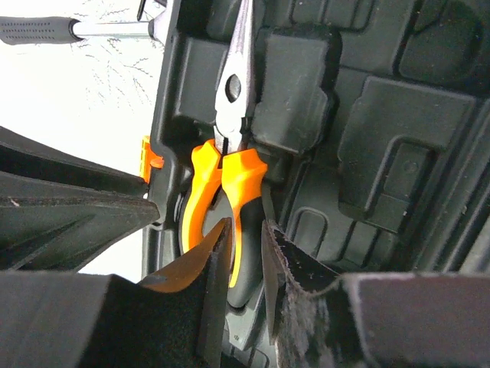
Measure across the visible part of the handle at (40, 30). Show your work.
Physical span ≈ 1.9 cm
Endpoints: (40, 18), (40, 43)
Span in the image = 43 - 18 = 25 px
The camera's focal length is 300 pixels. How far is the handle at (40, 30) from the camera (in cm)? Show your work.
Depth = focal length × physical span / span in the image = 300 × 1.9 / 25 = 22.8 cm
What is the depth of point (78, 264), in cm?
14.3
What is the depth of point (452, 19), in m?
0.113
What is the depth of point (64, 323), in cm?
3.1
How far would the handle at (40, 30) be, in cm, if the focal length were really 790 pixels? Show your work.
Depth = focal length × physical span / span in the image = 790 × 1.9 / 25 = 60.0 cm
